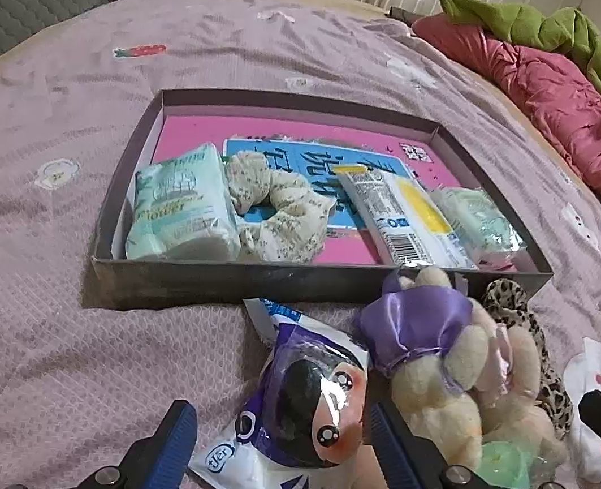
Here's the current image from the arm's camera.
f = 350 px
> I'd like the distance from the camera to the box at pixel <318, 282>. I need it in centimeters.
About 17.3 cm
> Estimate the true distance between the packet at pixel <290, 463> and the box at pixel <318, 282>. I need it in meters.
About 0.088 m
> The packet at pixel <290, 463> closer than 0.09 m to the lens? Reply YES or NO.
NO
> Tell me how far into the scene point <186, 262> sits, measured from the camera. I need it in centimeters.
About 15.1 cm
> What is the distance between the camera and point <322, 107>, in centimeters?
About 34.0 cm
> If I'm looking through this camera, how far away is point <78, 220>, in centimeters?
About 20.1 cm
